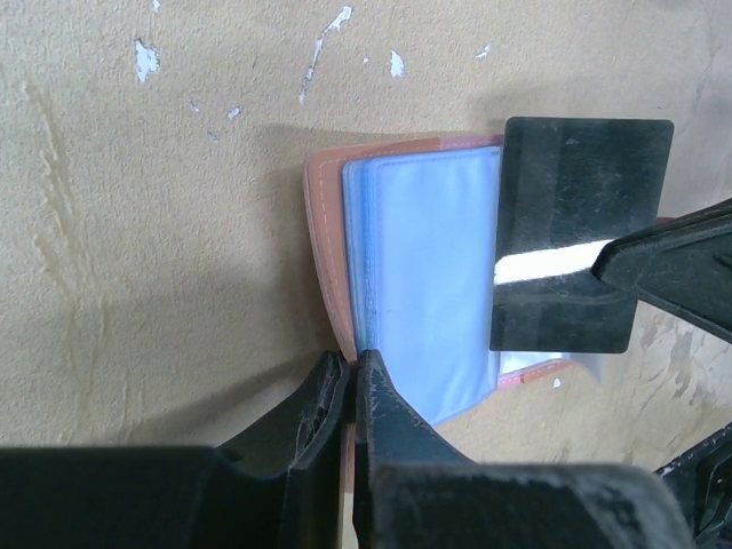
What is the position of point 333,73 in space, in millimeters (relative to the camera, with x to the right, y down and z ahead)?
(-9, -56, 139)

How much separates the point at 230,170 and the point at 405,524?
0.378 ft

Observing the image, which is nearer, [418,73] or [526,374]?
[418,73]

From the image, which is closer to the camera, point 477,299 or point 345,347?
point 345,347

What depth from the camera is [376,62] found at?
0.476 ft

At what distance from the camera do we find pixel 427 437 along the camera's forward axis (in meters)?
0.078

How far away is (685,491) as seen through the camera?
0.340 meters

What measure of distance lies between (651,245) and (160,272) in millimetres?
153

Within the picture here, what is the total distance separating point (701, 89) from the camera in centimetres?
24.4

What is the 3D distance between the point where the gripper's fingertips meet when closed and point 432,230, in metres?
0.048

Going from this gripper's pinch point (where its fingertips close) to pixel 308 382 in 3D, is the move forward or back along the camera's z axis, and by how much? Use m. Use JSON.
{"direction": "back", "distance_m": 0.037}

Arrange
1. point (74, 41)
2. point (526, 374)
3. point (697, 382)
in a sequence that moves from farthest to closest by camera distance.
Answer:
point (697, 382)
point (526, 374)
point (74, 41)

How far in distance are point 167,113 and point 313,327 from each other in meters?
0.072

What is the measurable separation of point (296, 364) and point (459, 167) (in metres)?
0.080

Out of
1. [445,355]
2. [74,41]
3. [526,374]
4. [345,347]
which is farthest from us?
[526,374]

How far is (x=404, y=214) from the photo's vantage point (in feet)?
0.483

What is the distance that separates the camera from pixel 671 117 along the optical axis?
23.4cm

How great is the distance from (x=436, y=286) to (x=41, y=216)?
4.30 inches

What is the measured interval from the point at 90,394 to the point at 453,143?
12.7cm

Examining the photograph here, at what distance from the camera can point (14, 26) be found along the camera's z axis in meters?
0.101

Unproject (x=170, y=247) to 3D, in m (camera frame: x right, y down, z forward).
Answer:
(-0.049, -0.007, 0.126)

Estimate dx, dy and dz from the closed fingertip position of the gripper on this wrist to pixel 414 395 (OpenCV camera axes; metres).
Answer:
(0.020, 0.015, 0.020)

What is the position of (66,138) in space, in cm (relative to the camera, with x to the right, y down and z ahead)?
(-6.6, -3.0, 11.0)

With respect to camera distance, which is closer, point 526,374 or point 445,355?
point 445,355

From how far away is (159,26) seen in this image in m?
0.114

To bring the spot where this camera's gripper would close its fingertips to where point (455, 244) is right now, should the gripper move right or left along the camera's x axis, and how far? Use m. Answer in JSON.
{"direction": "right", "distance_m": 0.033}

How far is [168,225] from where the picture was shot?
12.5cm
